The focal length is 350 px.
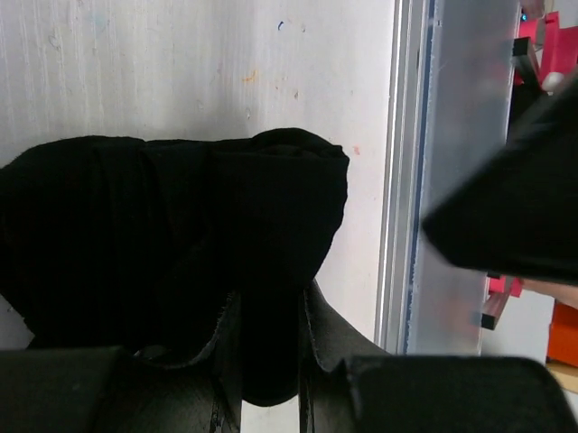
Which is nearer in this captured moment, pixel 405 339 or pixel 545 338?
pixel 405 339

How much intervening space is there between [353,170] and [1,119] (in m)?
0.180

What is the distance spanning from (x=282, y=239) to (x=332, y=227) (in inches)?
0.70

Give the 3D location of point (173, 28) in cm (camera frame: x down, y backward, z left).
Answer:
(-6.3, -11.4, 4.0)

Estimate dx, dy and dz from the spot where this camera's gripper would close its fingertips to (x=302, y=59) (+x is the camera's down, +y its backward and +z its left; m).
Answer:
(-0.102, -0.022, -0.012)

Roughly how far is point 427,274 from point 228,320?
32.0 centimetres

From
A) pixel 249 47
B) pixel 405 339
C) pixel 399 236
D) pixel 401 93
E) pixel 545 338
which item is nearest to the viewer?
pixel 249 47

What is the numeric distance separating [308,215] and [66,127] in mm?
71

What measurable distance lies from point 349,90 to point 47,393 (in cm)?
20.9

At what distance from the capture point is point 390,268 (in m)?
0.291

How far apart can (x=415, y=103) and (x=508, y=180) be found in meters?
0.253

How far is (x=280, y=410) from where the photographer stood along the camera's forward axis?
0.630 feet

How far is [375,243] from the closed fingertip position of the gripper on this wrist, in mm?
139

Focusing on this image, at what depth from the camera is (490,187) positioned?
0.065 m

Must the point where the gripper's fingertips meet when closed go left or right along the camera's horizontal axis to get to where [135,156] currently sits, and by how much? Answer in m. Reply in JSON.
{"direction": "left", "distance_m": 0.034}

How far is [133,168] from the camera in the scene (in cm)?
9.3

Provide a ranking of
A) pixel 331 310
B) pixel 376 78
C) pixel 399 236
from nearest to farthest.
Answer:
pixel 331 310 < pixel 376 78 < pixel 399 236

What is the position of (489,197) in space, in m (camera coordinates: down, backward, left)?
(-0.004, -0.065, -0.037)

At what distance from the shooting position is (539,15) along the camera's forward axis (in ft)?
2.490

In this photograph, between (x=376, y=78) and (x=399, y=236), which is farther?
(x=399, y=236)

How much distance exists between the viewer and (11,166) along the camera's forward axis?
0.079m

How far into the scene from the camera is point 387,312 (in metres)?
0.299

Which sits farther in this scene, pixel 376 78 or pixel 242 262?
pixel 376 78

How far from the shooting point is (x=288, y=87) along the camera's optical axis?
0.164 m

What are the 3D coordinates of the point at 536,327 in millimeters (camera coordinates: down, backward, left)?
(533, -1709, -1184)

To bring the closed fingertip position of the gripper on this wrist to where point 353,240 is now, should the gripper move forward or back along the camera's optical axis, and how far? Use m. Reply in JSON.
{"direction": "forward", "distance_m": 0.090}

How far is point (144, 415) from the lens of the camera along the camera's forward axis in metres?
0.047
